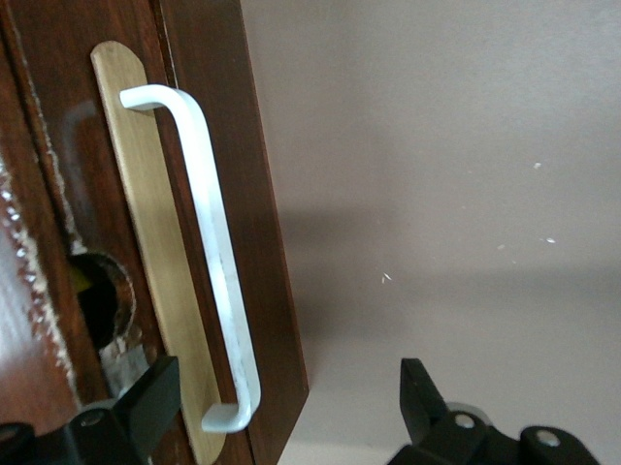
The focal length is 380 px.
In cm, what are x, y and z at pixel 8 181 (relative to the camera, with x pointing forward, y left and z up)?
(11.7, 9.5, 1.7)

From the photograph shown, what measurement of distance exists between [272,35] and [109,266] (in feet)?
0.736

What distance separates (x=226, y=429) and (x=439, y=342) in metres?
0.192

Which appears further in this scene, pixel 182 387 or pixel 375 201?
pixel 375 201

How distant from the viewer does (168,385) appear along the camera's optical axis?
0.139m

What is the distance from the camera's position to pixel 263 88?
0.987 feet

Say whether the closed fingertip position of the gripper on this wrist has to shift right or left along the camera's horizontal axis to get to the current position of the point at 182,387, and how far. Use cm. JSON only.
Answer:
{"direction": "left", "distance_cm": 5.2}

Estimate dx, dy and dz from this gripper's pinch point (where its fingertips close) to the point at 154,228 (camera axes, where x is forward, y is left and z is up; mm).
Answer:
(5, 62, 66)

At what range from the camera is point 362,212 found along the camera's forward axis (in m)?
0.302

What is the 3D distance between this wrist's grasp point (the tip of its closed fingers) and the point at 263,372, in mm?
110

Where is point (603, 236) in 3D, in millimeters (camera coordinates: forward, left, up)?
(258, -200, 0)

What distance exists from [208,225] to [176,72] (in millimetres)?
96

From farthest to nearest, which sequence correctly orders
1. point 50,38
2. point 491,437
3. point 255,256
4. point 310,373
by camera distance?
1. point 310,373
2. point 255,256
3. point 50,38
4. point 491,437

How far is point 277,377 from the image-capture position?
0.290 m

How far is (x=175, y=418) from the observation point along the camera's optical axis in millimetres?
176

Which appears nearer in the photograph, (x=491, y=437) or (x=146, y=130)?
(x=491, y=437)

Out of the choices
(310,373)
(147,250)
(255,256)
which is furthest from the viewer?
(310,373)

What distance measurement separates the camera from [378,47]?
27.1cm

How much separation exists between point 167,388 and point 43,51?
12.8 cm

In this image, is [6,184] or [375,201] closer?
[6,184]

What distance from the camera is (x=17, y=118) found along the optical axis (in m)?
0.120

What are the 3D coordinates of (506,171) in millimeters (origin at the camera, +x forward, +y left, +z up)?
(266, -138, 46)

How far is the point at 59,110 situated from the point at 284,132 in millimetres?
188

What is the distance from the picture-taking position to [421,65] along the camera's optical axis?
0.265 meters

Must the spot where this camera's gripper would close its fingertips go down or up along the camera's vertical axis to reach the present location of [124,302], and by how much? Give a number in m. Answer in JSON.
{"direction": "up", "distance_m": 0.035}

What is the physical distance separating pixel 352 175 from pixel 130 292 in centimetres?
19.0

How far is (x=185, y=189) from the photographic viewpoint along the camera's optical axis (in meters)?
0.194
